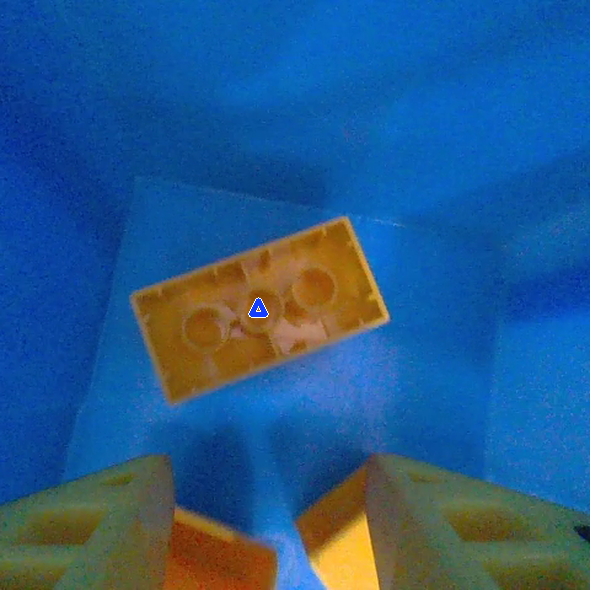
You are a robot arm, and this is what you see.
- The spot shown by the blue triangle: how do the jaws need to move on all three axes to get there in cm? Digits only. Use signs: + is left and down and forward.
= (+0.3, -1.0, +5.3)
